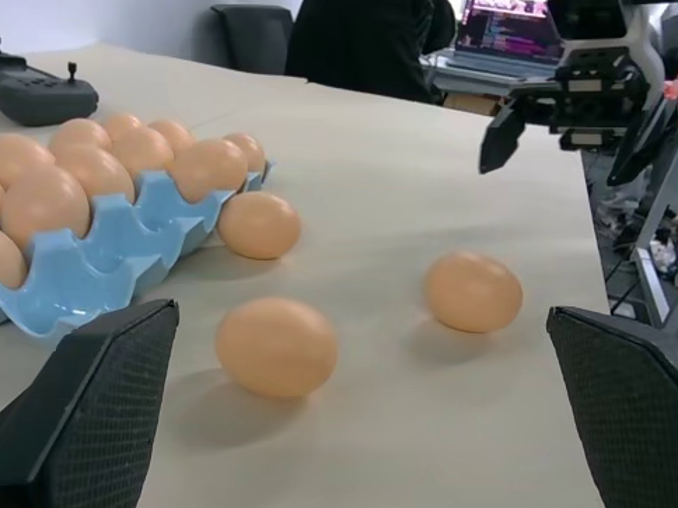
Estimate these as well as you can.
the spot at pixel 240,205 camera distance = 31.7 centimetres
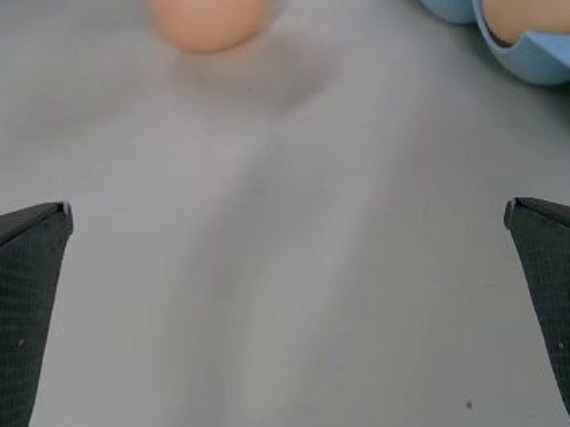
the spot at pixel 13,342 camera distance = 7.7 centimetres
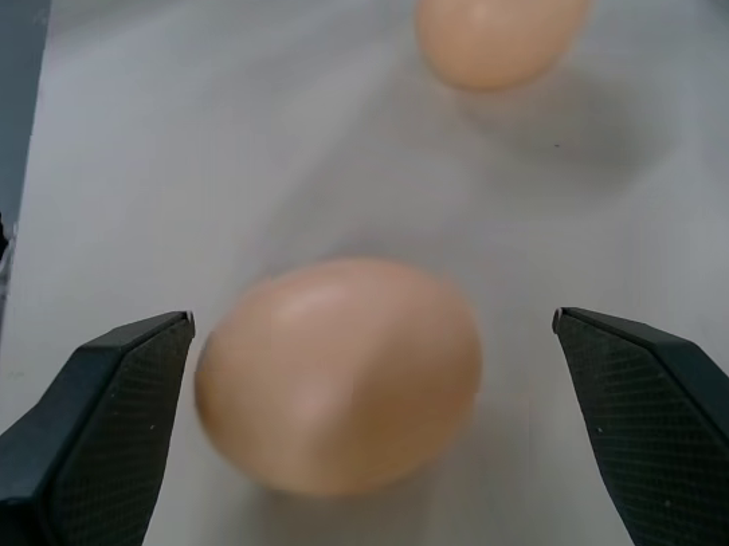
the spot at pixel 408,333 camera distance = 8.9 centimetres
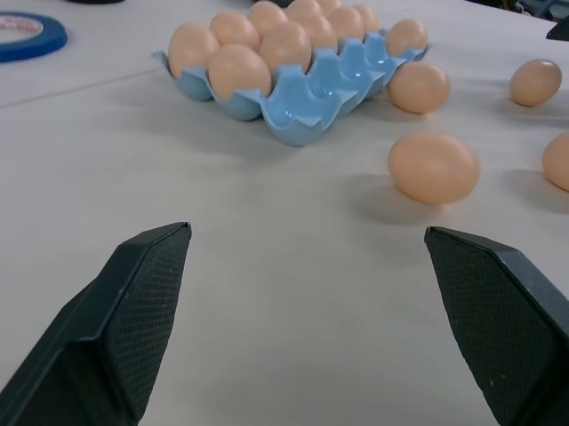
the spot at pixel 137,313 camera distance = 6.6 centimetres
